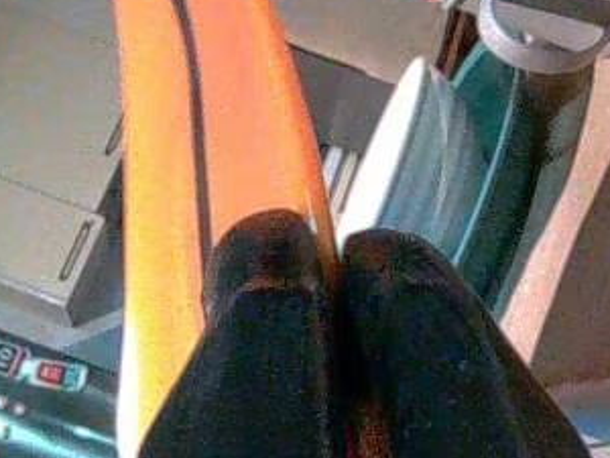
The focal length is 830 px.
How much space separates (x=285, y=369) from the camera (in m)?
0.066

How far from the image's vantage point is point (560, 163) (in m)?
0.385

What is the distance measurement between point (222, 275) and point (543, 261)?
0.983 ft

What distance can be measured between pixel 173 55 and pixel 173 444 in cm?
15.0

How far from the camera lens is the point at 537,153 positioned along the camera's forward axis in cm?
41.7

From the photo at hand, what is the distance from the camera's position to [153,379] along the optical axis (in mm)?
218

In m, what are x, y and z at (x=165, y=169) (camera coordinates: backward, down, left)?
(-0.209, -0.015, 0.036)

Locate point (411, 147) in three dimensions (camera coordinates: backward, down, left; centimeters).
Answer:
(-42.1, -4.2, -5.4)

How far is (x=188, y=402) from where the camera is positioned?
0.066m

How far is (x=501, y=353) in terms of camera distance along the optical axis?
0.072m

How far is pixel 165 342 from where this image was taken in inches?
8.39

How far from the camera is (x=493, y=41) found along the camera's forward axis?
1.123 feet

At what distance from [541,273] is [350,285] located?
11.44 inches

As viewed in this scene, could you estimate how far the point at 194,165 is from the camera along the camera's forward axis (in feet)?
0.644

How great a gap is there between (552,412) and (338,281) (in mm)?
28

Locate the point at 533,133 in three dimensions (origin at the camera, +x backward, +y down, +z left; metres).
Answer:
(-0.433, -0.051, -0.120)

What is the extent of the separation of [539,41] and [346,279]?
0.290 meters
